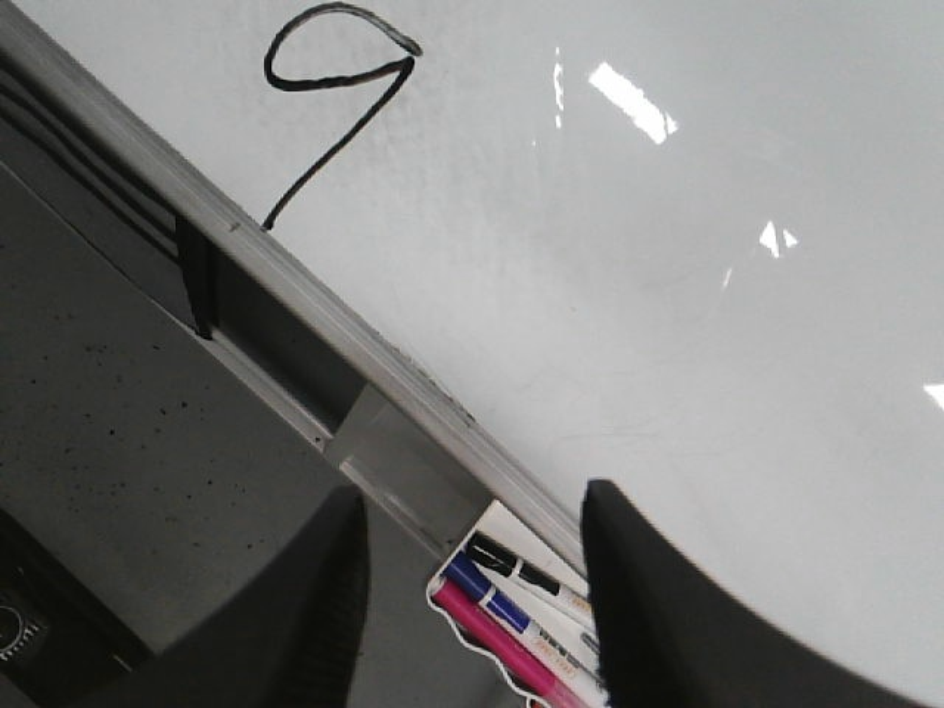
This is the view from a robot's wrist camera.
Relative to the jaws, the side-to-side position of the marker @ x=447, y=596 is 1.5 centimetres left.
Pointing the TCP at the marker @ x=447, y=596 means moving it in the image down.
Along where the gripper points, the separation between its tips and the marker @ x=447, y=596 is 25.9 centimetres.
